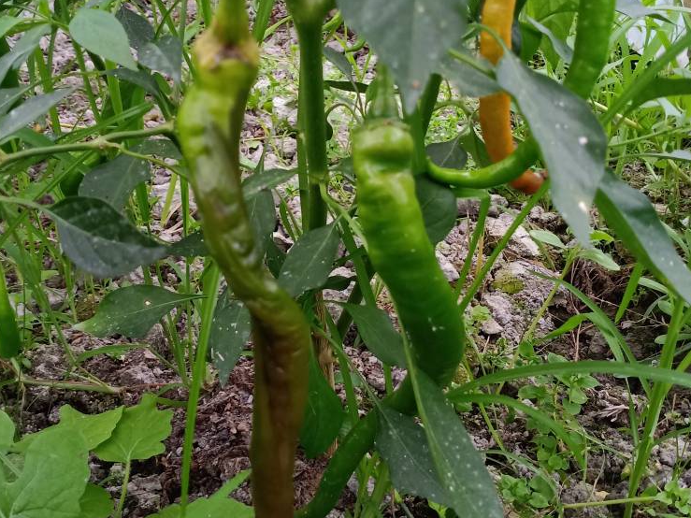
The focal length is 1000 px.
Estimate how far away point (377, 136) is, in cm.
28.8
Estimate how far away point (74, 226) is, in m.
0.302
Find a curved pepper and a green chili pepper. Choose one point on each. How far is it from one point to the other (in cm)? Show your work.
Curved pepper: at (404, 248), depth ≈ 29.5 cm
Green chili pepper: at (242, 259), depth ≈ 25.2 cm
Gap in the image plane ≈ 4.5 cm
Depth gap = 29.5 - 25.2 = 4.3 cm
Total distance = √(gap in the image plane² + depth gap²) = √(4.5² + 4.3²) = 6.2 cm
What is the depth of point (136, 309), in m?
0.371
